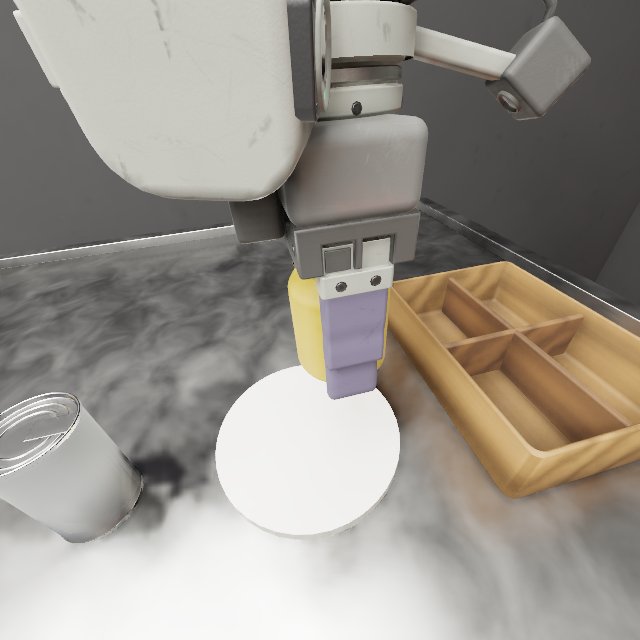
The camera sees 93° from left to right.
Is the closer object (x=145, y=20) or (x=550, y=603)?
(x=145, y=20)

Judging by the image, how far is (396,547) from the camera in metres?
0.20

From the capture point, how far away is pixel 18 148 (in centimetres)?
62.8

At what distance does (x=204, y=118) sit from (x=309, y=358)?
5.27 inches

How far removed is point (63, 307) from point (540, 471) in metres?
0.62

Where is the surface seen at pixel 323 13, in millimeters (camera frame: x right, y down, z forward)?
(1, -70, 69)

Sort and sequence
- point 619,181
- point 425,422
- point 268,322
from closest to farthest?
point 425,422, point 268,322, point 619,181

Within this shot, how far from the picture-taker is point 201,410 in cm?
29.7

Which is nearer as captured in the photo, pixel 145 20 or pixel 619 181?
pixel 145 20

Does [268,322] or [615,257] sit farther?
[615,257]

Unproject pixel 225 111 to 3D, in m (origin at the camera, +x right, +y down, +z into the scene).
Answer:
(-0.023, -0.050, 0.073)

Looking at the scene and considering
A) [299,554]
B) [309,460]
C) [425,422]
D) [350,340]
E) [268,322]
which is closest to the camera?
[350,340]

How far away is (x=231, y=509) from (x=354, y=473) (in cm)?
9.5

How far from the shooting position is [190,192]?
0.294ft

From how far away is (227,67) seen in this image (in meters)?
0.07

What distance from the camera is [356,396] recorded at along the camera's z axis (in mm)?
286

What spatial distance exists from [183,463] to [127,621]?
0.10 m

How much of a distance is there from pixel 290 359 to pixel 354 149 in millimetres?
273

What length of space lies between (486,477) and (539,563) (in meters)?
0.05

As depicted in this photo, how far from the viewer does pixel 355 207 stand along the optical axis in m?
0.10

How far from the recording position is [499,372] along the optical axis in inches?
11.99

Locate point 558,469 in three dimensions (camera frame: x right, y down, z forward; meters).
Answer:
(0.155, 0.097, 0.197)

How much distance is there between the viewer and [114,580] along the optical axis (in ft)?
0.64
